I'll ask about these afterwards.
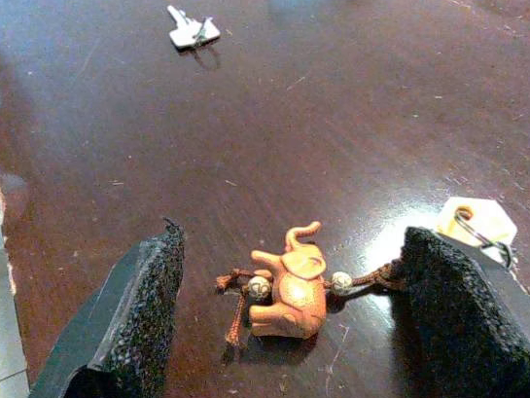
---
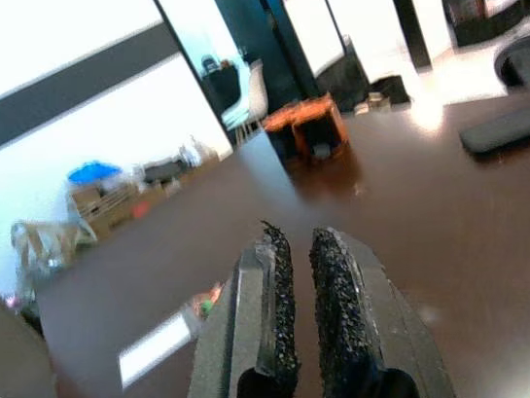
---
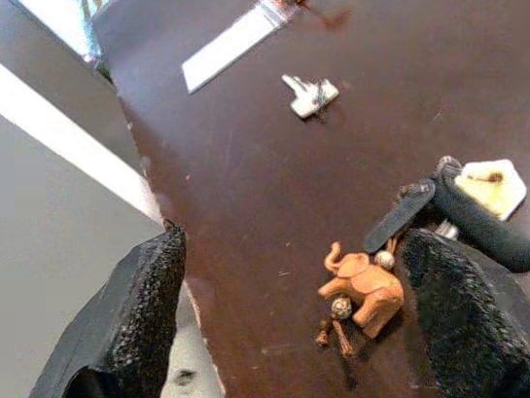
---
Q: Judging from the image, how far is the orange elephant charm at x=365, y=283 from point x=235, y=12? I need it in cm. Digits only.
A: 30.5
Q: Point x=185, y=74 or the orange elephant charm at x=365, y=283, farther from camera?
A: point x=185, y=74
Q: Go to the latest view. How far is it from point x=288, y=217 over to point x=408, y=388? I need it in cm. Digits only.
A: 8.8
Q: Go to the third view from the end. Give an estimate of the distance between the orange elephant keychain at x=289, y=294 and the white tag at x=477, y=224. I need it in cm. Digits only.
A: 6.3
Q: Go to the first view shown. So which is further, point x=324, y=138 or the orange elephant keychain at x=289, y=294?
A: point x=324, y=138
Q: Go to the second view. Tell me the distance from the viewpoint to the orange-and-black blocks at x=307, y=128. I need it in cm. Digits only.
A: 66.6
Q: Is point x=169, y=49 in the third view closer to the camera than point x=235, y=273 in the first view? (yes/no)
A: no
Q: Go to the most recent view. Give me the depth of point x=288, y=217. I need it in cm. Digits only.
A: 18.3
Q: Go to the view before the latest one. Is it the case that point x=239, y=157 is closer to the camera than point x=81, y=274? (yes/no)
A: no
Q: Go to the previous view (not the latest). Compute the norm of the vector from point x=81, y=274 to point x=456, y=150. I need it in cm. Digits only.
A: 69.8
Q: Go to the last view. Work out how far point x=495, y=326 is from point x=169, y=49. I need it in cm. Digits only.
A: 40.1
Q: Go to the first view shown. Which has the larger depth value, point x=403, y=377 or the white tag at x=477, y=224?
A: white tag at x=477, y=224
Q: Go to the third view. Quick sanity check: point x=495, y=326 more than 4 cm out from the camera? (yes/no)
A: yes
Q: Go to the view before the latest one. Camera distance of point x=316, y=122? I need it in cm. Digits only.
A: 65.3
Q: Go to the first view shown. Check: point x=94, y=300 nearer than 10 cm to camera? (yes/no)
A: yes
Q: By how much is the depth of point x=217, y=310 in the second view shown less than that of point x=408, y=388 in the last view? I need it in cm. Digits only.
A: 3.9
